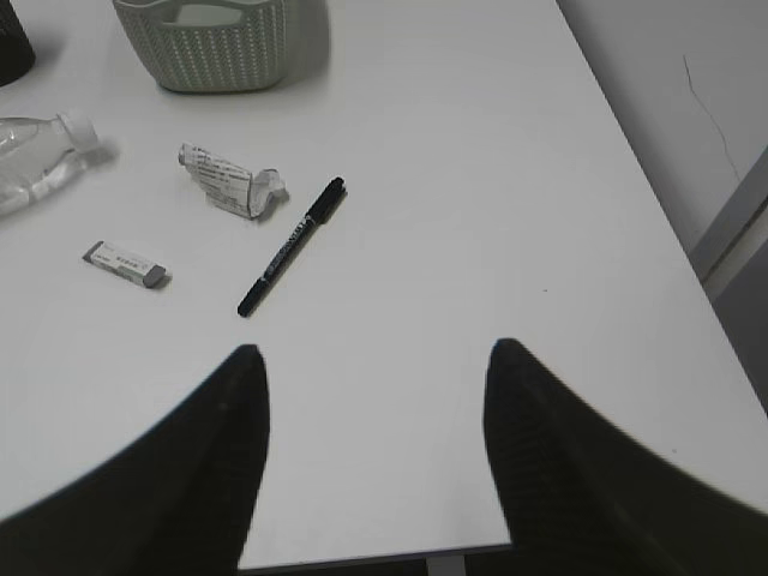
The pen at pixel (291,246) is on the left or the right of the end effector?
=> left
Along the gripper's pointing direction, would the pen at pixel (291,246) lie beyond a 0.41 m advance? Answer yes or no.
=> No
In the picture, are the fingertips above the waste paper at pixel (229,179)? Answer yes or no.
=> No
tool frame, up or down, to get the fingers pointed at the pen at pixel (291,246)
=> down
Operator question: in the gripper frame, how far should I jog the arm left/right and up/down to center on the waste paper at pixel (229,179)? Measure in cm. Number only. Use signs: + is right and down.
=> [-10.2, 4.5]
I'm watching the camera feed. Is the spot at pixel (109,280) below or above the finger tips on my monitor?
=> Above
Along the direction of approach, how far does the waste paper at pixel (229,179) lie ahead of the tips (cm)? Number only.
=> 31.4
